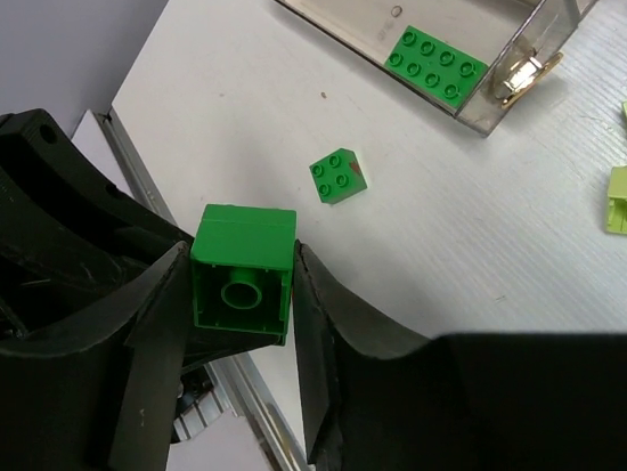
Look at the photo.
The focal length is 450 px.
Prompt: Please compute the straight-line distance between the small green lego at (243,249) and the small green brick at (339,179). Report lengths in inches.
Response: 8.1 inches

Prompt: Determine whether the small green brick at (339,179) is narrower than 0.7 inches.
Response: No

Prompt: Tell me which of the small green brick at (339,179) and the small green lego at (243,249) sits nearer to the lens.
Response: The small green lego

